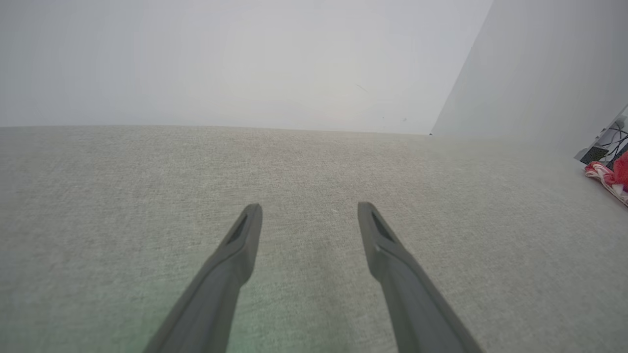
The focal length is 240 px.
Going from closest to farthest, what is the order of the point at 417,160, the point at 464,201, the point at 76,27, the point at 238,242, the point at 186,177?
the point at 238,242, the point at 186,177, the point at 464,201, the point at 417,160, the point at 76,27

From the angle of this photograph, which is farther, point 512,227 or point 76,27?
point 76,27

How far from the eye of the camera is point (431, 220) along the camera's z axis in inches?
7.76

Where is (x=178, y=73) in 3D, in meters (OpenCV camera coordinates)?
(-0.247, -0.208, 0.429)

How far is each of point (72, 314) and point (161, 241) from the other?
50 millimetres

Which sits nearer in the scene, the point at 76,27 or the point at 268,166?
the point at 268,166

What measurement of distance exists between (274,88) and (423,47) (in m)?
0.341

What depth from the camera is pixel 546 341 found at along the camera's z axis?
13.3cm

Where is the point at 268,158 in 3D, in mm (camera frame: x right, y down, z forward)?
(-45, -29, 238)

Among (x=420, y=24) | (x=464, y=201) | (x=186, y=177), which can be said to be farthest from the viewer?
(x=420, y=24)

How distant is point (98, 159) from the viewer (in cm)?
19.8

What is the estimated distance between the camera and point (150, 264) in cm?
12.9

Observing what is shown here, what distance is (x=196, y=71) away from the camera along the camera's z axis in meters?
0.436

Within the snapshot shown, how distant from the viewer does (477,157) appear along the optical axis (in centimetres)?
33.0

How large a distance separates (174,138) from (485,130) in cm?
77.0

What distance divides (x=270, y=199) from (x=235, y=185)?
0.032m

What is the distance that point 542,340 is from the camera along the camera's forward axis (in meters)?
0.133

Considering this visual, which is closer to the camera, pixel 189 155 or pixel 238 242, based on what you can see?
pixel 238 242

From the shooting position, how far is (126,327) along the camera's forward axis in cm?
10.4

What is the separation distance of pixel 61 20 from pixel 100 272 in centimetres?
46.3

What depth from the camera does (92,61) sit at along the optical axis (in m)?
0.381

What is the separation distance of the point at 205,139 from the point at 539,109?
2.909ft

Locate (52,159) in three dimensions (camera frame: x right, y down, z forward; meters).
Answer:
(-0.222, -0.024, 0.191)
